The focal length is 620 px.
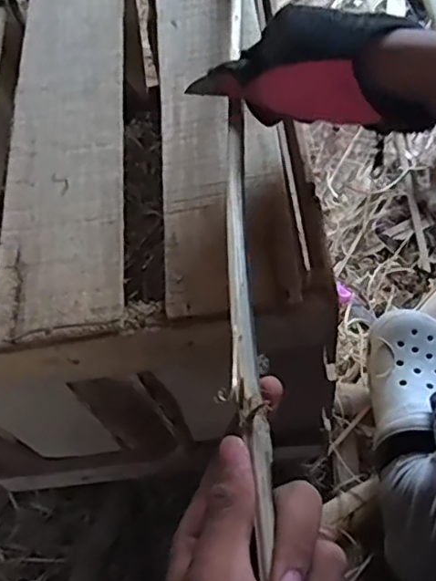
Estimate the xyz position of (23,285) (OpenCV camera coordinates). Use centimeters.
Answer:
(-13.7, -0.3, 44.1)

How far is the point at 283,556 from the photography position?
24.2 cm

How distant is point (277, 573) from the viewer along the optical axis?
238 millimetres

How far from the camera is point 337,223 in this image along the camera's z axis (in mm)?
959

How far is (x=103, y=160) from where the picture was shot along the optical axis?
1.615 ft

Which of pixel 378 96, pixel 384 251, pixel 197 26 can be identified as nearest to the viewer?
pixel 378 96

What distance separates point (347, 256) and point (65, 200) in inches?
22.01

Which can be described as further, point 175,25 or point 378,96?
point 175,25

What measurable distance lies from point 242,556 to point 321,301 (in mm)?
206

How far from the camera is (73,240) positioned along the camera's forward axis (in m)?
0.454

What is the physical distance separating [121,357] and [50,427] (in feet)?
0.663

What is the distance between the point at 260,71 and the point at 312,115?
4.3 cm

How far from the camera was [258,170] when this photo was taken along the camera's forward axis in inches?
18.30

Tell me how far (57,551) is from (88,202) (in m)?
0.481

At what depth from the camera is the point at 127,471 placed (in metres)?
0.697

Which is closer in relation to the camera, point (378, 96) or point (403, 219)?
point (378, 96)

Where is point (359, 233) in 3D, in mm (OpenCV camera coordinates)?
(223, -87, 957)

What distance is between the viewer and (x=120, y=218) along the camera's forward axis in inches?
18.26

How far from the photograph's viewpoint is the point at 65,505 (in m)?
0.762

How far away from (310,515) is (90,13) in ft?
1.709

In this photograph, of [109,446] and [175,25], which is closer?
[175,25]

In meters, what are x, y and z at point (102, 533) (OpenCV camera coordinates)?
(-0.137, 0.291, 0.734)

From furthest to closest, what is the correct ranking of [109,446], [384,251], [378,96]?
[384,251], [109,446], [378,96]
